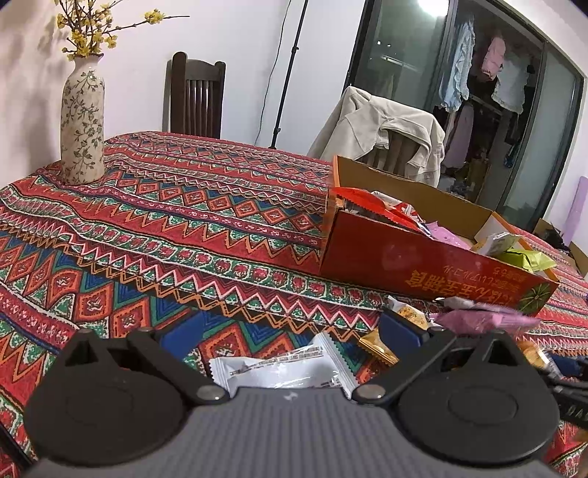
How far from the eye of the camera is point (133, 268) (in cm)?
20.9

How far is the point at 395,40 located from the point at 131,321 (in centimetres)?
223.3

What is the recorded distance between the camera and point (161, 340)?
0.092 meters

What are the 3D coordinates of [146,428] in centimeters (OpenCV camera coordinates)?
(-3.0, 3.8, 4.1)

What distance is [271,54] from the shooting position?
135.9 centimetres

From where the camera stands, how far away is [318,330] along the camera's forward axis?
8.02 inches

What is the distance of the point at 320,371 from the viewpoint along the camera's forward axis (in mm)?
157

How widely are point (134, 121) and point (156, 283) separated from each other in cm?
58.0

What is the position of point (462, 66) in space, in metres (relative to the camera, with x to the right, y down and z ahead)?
(1.610, -1.675, 1.793)

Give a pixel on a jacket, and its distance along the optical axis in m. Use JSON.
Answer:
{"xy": [382, 128], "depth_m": 1.063}

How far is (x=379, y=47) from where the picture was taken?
154.0 cm

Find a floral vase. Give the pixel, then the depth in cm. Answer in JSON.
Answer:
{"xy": [83, 121], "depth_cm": 26.8}

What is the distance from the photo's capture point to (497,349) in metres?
0.076

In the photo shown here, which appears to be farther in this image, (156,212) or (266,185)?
(266,185)

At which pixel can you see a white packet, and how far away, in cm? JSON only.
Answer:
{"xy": [283, 370], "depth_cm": 15.1}

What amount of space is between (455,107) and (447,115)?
615mm

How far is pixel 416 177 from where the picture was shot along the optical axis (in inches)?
44.18

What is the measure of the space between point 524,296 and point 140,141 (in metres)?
0.756

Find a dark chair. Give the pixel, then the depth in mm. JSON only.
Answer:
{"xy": [194, 97], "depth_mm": 798}

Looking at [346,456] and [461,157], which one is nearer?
[346,456]

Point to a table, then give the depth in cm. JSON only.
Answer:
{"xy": [154, 220], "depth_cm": 27.9}

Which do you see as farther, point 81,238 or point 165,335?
point 81,238
